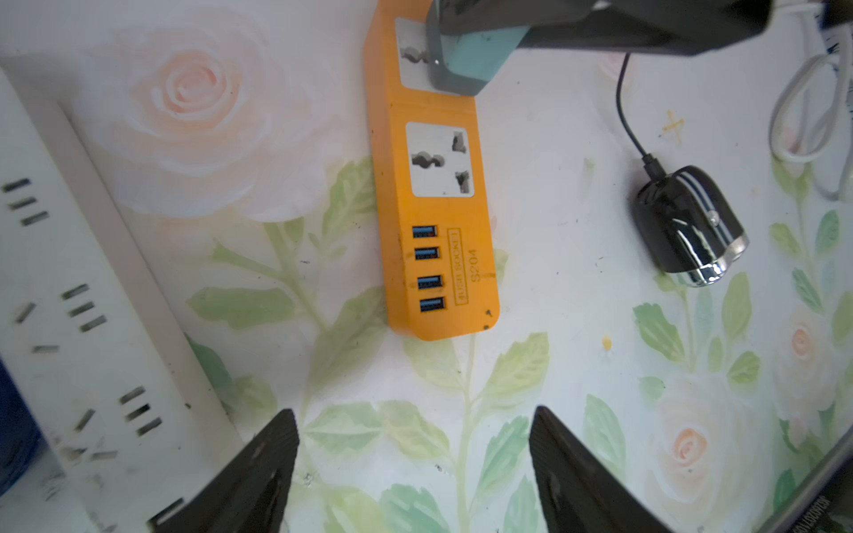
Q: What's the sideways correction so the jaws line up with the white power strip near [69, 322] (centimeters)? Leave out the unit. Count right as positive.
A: -12.4
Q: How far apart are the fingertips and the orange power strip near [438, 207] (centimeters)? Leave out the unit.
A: 8.4
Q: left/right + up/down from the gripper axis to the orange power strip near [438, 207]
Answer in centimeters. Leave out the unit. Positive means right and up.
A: 1.0, 4.5
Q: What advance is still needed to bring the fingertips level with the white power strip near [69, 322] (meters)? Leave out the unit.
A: 0.023
